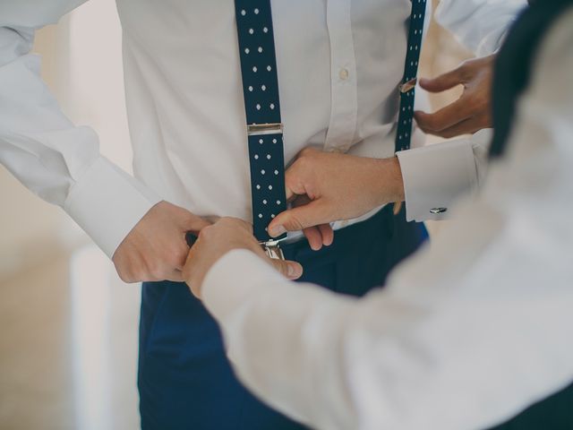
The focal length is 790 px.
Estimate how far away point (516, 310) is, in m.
0.543
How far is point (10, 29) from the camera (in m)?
0.813
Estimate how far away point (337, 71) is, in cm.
85.4
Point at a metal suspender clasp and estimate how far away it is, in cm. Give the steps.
Location: (265, 129)
Edges: (247, 130), (284, 127)
Apparent span = √((284 − 247)² + (130 − 127)²) = 37 px
Physical span ≈ 3.9 cm
Distance = focal length × physical span ÷ apparent span = 790 × 3.9 ÷ 37 = 83.3 cm
